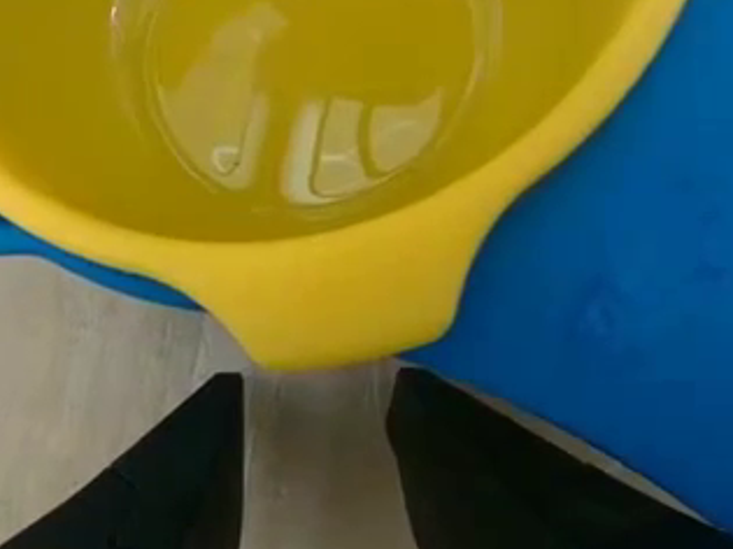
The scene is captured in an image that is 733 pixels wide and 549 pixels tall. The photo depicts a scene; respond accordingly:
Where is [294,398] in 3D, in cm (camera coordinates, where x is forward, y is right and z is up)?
(10.2, -1.0, -1.7)

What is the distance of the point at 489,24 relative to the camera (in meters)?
0.103

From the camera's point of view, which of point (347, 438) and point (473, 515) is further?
point (347, 438)

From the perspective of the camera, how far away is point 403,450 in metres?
0.101

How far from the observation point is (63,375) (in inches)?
4.00

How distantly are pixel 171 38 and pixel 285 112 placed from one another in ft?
0.064

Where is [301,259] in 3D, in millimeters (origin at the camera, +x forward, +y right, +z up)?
(60, -5, 1)

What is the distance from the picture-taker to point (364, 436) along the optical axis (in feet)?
0.333

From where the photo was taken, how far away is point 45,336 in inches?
4.01

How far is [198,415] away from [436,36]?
0.197 feet

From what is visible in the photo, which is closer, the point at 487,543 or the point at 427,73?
the point at 487,543

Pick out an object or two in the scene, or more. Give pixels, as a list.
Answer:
- light-blue cup (717, 301)

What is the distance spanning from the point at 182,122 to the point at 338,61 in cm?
2.3

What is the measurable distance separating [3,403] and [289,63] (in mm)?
63

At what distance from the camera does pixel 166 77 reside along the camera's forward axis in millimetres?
104

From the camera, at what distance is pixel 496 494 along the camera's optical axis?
7.5cm

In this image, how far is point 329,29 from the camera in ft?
0.350

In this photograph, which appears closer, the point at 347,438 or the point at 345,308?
the point at 345,308
